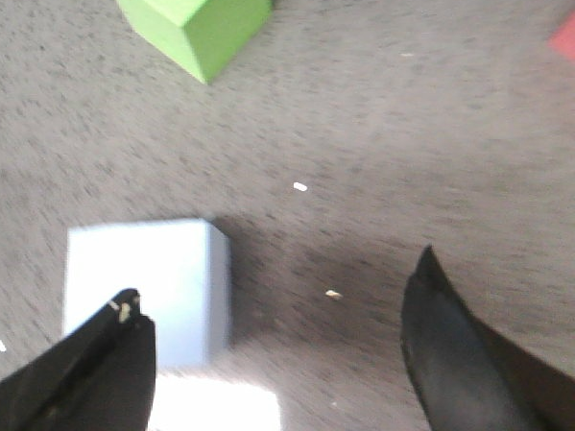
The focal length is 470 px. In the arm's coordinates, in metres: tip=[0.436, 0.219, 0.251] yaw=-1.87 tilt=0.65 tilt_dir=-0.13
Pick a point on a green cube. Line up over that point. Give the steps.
Green cube: at (198, 15)
Going straight down, the gripper lands at: (308, 322)
Error right in the image ≈ -0.043 m
Error up in the image ≈ 0.140 m
Image right, in the arm's axes = (cos(yaw), sin(yaw)) = (cos(-1.87), sin(-1.87)) = (-0.295, -0.956)
Image up, in the arm's axes = (-sin(yaw), cos(yaw)) = (0.956, -0.295)
Move = error right * image right + error up * image up = -0.043 * (-0.295, -0.956) + 0.140 * (0.956, -0.295) = (0.147, 0.000) m
Target = tip + move = (0.436, 0.219) + (0.147, 0.000) = (0.583, 0.219) m
Distance to move = sqrt(0.147^2 + 0.000^2) = 0.147 m
Already lined up (within 0.02 m)? 0.147 >= 0.02, so no
